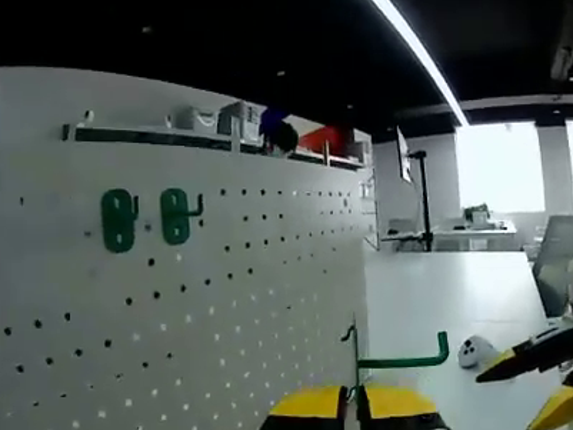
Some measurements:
the spot at 539,169 z distance from camera (inches) ... 155.0
the white pegboard located at 146,365 to the spot at 223,253 straight line (inches) ... 4.8
the spot at 356,265 distance from viewpoint (inches) ... 18.2
nearer the camera, the spot at 223,253 or the white pegboard located at 146,365 ... white pegboard located at 146,365
